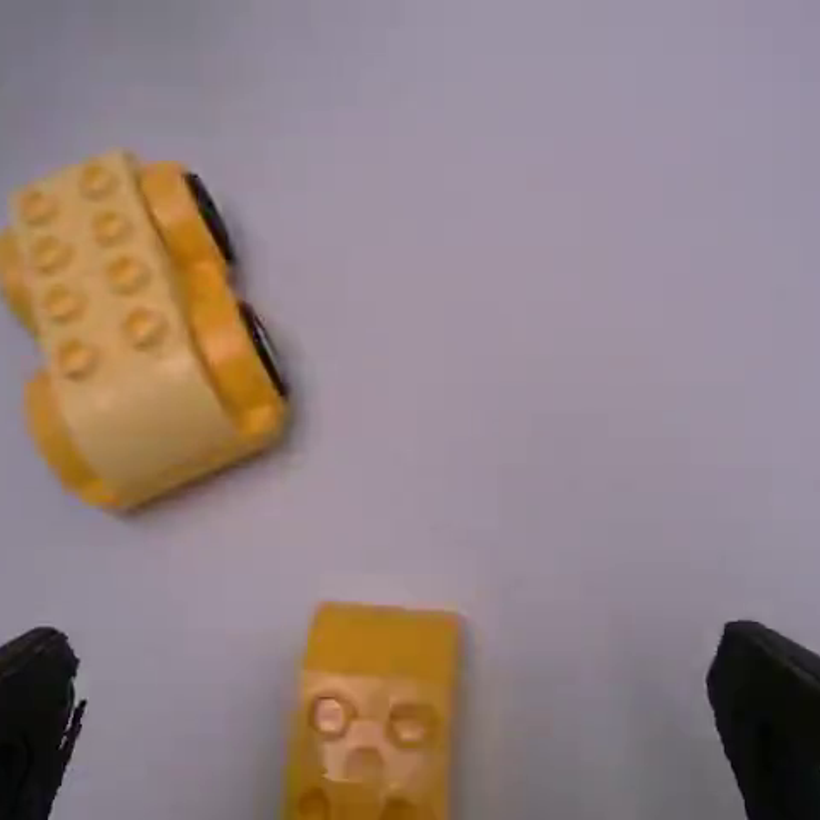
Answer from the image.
Along where the gripper points, the separation between its tips and the yellow-orange plastic block assembly at [159, 388] is 7 cm.
Aligning the claw with the yellow-orange plastic block assembly at [159, 388] in the gripper's frame takes 5 cm to the left and 1 cm up.
